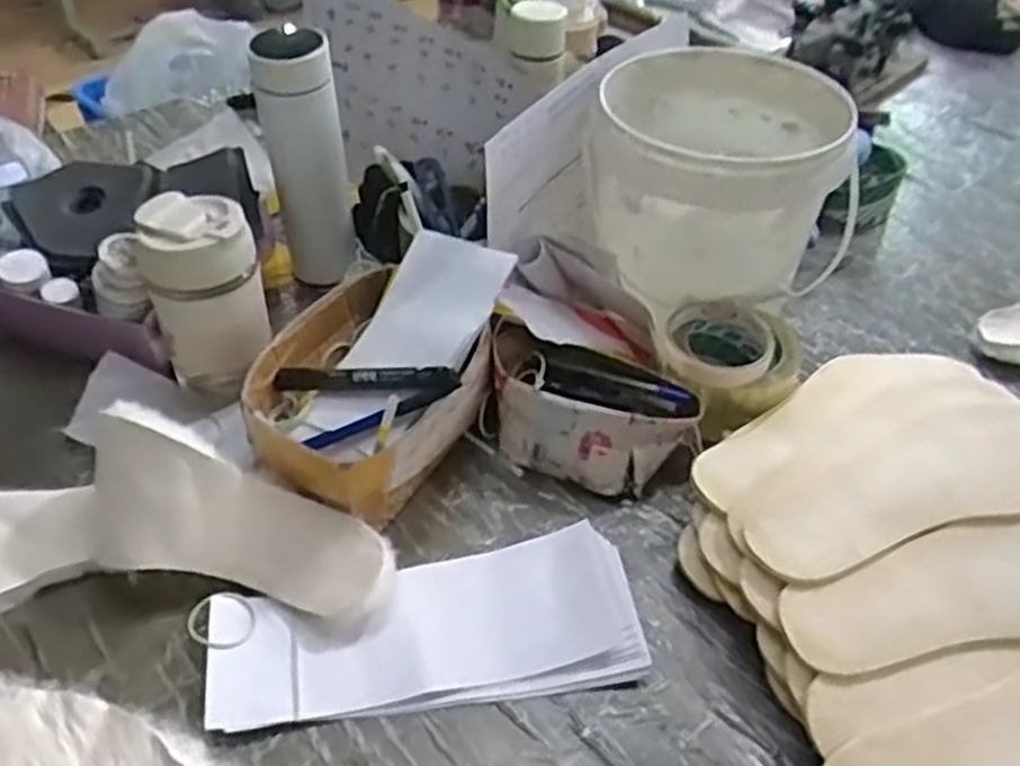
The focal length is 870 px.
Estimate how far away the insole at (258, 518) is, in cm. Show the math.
Edge pixels: (95, 488), (394, 556)
True size ≈ 20.0 cm
Size in the image = √((394 − 95)² + (556 − 488)²) = 307 px
Distance from the camera = focal length × true size / size in the image = 870 × 20.0 / 307 = 56.7 cm
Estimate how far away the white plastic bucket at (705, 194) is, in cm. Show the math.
Edge pixels: (585, 178), (859, 178)
True size ≈ 23.8 cm
Size in the image = 859 − 585 = 274 px
Distance from the camera = focal length × true size / size in the image = 870 × 23.8 / 274 = 75.6 cm
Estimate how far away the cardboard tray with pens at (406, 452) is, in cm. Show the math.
Edge pixels: (393, 266), (257, 464)
True size ≈ 18.1 cm
Size in the image = √((393 − 257)² + (464 − 266)²) = 240 px
Distance from the camera = focal length × true size / size in the image = 870 × 18.1 / 240 = 65.6 cm
